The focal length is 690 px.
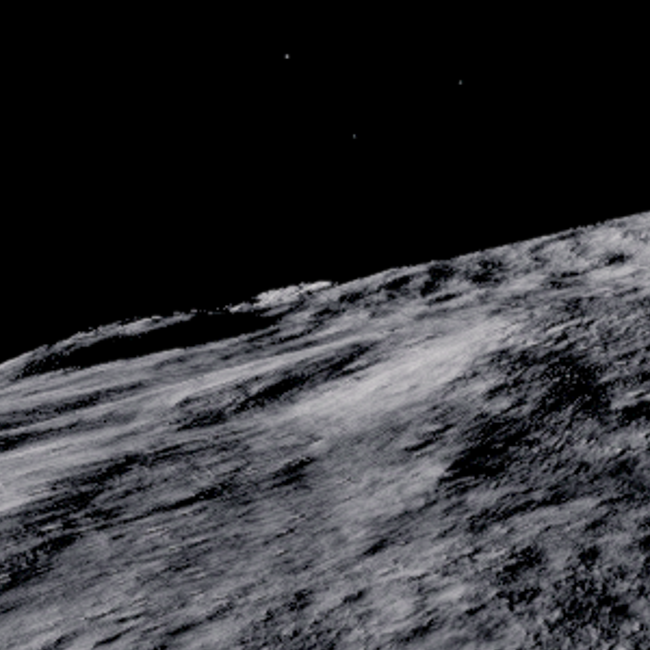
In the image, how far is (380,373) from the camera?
39.5 m

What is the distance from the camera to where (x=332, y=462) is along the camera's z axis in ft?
72.2

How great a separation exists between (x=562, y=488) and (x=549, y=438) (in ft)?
14.4

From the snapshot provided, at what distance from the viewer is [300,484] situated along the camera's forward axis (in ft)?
66.4

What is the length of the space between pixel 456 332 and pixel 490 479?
3065cm

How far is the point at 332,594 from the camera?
11.7 metres

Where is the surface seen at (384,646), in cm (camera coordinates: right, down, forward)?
(82, 455, 952)

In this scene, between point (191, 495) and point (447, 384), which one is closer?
point (191, 495)

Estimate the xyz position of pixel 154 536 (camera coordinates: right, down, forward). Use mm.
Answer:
(-4252, 5342, 16895)

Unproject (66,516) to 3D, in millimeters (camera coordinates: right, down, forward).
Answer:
(-7727, 5805, 20140)

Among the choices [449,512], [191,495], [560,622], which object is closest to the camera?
[560,622]

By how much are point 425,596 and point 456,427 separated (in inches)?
494

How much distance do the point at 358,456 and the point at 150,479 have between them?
7220 millimetres

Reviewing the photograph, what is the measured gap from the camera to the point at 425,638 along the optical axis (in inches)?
379

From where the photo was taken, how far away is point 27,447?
39.3 meters

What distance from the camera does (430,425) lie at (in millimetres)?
24107

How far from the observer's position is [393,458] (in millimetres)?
21242

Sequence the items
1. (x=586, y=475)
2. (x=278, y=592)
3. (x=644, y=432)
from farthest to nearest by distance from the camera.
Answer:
(x=644, y=432) → (x=586, y=475) → (x=278, y=592)

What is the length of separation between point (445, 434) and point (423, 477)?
4.37 meters

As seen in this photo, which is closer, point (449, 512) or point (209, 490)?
point (449, 512)

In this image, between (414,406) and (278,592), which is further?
(414,406)

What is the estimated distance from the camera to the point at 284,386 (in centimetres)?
4382

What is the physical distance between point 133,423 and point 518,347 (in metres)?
23.3
